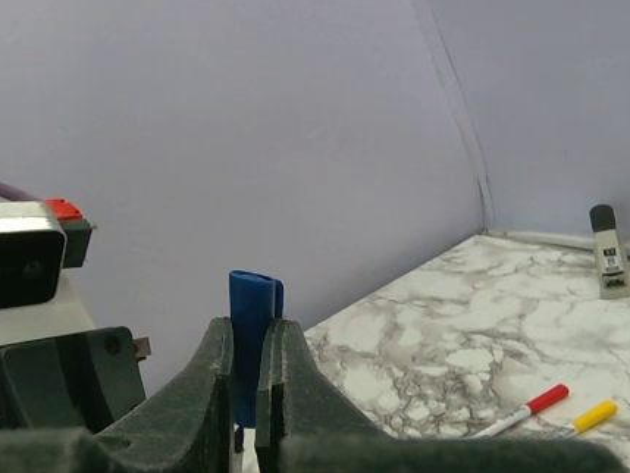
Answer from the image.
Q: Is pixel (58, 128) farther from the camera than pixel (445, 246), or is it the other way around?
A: Pixel (445, 246)
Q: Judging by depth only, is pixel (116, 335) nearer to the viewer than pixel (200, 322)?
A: Yes
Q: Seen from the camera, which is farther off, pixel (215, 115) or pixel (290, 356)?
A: Pixel (215, 115)
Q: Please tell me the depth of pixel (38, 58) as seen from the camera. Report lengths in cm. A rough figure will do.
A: Approximately 67 cm
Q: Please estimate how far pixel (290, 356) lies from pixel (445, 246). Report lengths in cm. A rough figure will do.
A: Approximately 90 cm
